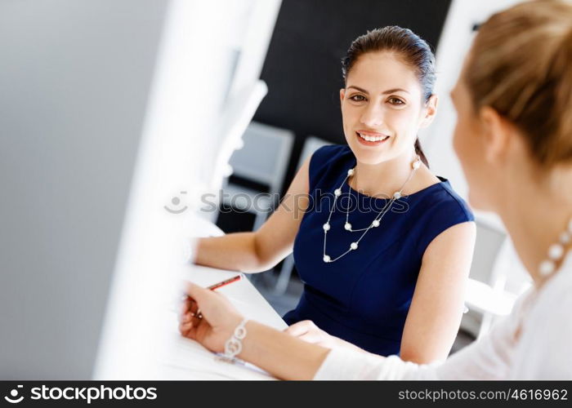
The true length of the bracelet, not its pixel size, is 0.06 m.
The estimated depth of the red pencil near 216,287 from the camera is 1.37 m.
The estimated depth of the white blouse from the camera is 1.05 m.
Of the bracelet and the smiling woman with dark hair near 370,217, the lower depth value goes to the bracelet.
From the image, the width of the smiling woman with dark hair near 370,217 is estimated at 0.44 m.
